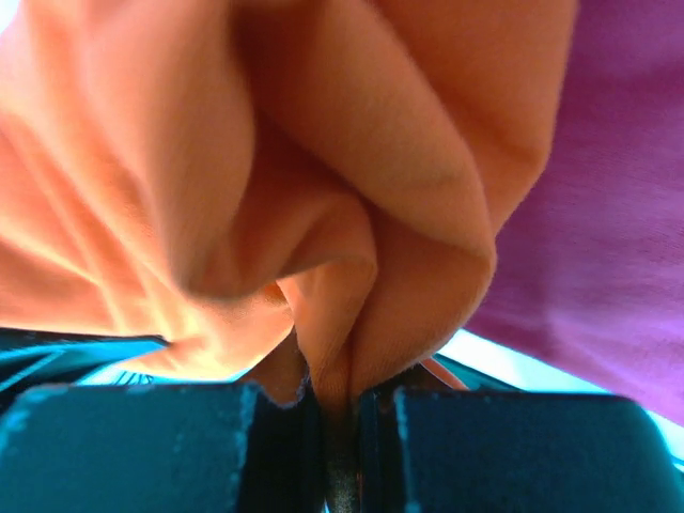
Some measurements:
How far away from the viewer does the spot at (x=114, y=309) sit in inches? 6.3 in.
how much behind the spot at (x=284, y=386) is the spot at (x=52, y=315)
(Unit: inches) 3.1 in.
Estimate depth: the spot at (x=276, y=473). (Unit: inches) 1.6 in.
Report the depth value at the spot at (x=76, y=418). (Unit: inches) 1.3 in.
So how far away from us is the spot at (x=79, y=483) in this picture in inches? 1.1 in.
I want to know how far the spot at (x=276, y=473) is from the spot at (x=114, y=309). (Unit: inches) 5.7 in.
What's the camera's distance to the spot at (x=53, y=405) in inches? 1.3 in.
